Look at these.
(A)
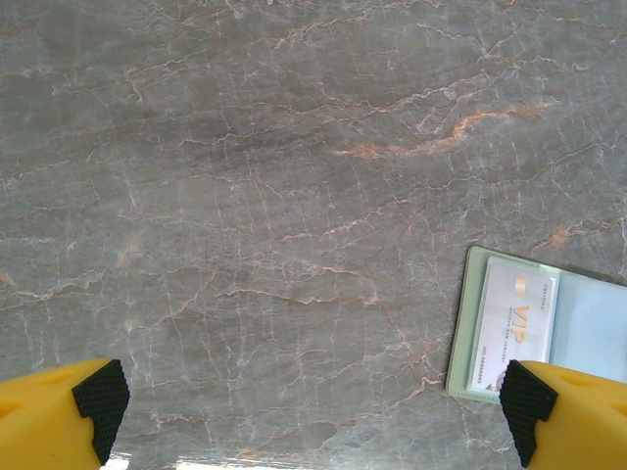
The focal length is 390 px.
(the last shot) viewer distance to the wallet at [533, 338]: 27.2 cm
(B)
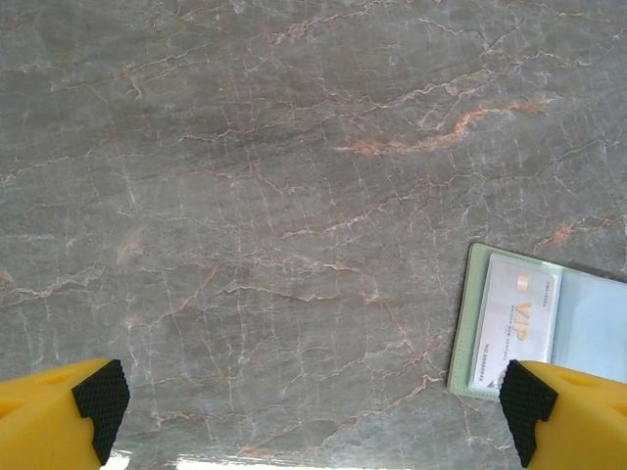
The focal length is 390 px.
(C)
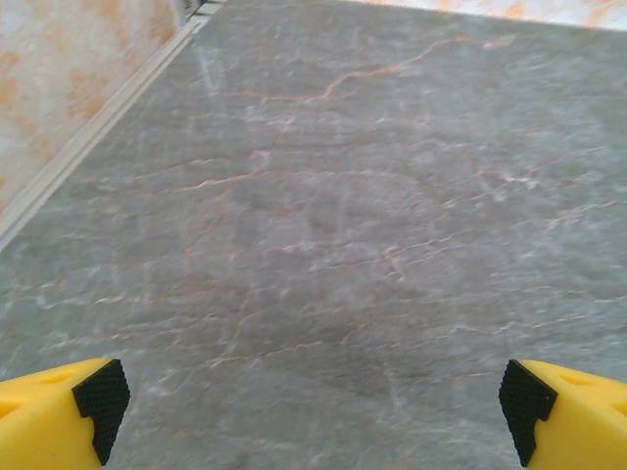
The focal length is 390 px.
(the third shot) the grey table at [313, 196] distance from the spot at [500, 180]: 12.1 cm
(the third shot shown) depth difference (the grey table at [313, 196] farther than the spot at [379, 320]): 4.9 cm
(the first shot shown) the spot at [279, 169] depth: 25.3 cm
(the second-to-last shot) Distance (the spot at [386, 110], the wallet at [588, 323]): 21.6 cm
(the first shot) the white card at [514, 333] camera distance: 27.0 cm
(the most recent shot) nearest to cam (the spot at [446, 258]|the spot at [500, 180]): the spot at [446, 258]
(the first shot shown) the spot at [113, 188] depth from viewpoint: 23.2 cm
